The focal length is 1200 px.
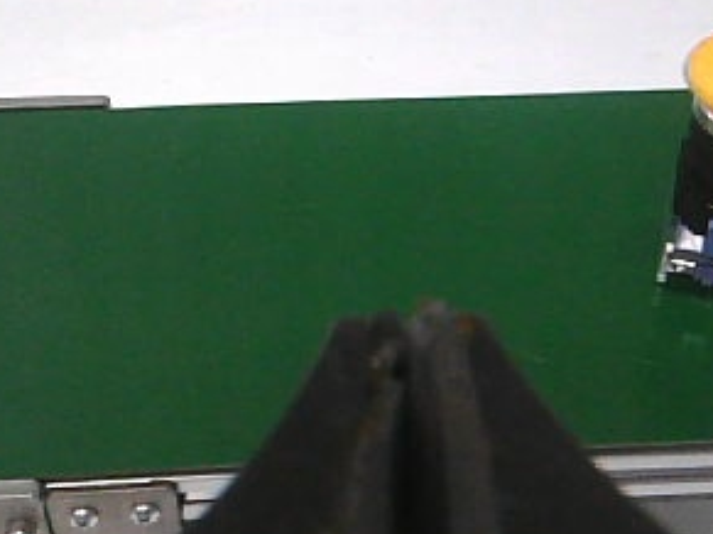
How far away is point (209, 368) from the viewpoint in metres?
0.347

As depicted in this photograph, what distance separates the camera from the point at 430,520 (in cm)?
10.1

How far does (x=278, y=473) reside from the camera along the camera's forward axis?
0.288 feet

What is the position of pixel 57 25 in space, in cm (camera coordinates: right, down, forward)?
(-14.2, -11.5, 56.8)

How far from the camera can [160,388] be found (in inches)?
13.46

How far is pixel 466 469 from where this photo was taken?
89mm

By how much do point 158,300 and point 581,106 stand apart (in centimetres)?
16.5

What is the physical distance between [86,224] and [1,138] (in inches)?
2.11

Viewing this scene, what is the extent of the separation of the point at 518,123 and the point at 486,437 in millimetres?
335

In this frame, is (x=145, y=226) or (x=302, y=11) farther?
(x=302, y=11)

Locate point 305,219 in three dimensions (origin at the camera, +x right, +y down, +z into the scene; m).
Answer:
(-0.017, -0.015, 0.387)

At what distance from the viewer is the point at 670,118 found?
41.9cm

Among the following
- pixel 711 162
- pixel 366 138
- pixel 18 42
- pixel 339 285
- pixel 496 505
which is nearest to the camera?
pixel 496 505

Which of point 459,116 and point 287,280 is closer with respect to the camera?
point 287,280

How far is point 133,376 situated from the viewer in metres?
0.345

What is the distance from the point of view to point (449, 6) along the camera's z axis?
58.2 centimetres

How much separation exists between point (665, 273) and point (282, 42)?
0.258m

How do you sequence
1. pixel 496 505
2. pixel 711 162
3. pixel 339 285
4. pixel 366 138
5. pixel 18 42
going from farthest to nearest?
pixel 18 42 → pixel 366 138 → pixel 339 285 → pixel 711 162 → pixel 496 505

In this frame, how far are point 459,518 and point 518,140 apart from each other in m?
0.337

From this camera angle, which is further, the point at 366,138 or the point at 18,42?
the point at 18,42

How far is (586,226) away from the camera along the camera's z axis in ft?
1.259

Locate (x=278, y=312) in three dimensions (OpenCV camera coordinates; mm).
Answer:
(-23, 13, 361)

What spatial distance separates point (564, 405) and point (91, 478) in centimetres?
12.7
